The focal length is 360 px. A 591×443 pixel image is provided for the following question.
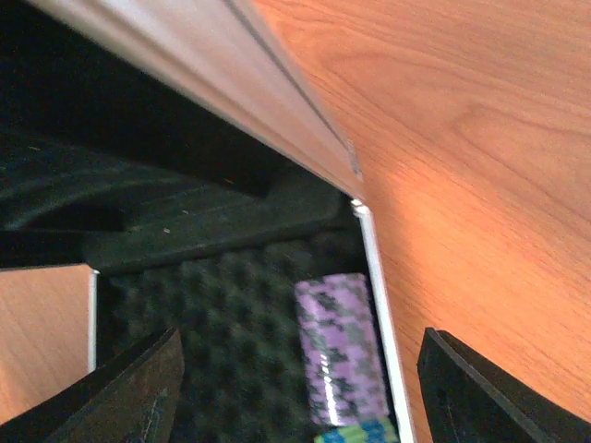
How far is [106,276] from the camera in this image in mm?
266

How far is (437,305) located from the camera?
0.209 metres

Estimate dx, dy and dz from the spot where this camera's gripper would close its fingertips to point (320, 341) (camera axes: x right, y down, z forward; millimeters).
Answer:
(11, 26, 84)

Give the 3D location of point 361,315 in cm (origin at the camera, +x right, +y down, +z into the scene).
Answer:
(3.3, 4.8, 18.2)

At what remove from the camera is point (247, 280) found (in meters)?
0.232

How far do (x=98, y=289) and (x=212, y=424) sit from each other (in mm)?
126

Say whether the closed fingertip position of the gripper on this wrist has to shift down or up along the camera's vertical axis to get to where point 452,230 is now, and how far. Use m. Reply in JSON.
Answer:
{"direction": "up", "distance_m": 0.028}

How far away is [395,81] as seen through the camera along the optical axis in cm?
24.6

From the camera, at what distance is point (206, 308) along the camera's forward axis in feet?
0.785

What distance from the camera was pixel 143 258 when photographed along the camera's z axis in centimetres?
24.2

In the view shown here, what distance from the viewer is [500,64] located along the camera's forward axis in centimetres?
22.4

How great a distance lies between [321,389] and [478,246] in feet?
0.391

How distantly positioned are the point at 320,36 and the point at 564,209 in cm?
20.2

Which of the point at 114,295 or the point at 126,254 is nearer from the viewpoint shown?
the point at 126,254

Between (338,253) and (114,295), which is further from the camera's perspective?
(114,295)

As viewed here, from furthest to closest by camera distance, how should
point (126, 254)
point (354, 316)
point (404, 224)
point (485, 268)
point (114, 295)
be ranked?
point (114, 295) → point (126, 254) → point (404, 224) → point (485, 268) → point (354, 316)

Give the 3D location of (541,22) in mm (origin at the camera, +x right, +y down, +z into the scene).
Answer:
(151, -122, 221)

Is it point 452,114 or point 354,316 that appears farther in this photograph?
point 452,114

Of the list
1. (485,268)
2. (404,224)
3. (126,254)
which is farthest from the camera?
(126,254)

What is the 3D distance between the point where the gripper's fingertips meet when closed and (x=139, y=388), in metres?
0.040

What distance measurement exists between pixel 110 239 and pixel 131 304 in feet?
0.166

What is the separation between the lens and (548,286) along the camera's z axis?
0.191m

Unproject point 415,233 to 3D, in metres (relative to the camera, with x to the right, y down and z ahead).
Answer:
(0.073, 0.008, 0.221)

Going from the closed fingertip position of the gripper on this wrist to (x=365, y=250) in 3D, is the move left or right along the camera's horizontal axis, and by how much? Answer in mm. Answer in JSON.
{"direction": "right", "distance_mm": 38}

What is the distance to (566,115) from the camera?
205mm

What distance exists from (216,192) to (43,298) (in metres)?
0.226

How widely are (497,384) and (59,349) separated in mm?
343
